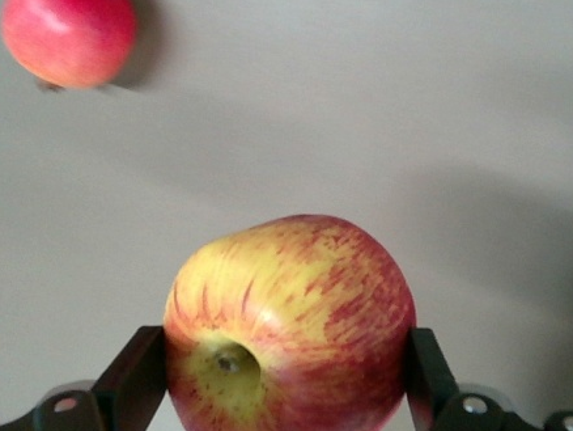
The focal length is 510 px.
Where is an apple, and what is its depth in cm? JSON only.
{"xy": [291, 309], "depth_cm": 12.3}
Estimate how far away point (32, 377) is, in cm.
49.7
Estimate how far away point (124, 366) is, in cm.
12.8
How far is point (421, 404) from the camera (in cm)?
13.2
